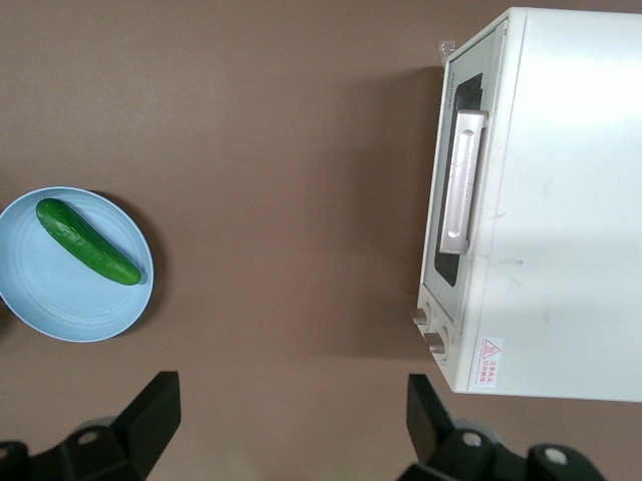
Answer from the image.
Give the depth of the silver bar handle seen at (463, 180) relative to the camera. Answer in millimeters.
354 mm.
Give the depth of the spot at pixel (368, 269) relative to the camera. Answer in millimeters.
571 mm.
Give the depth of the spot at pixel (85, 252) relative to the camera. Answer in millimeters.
516 mm.
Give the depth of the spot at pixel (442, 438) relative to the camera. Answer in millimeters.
101 mm.
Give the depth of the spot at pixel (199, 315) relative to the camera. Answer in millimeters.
581 mm.
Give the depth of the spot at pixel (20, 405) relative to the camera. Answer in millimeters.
607 mm.
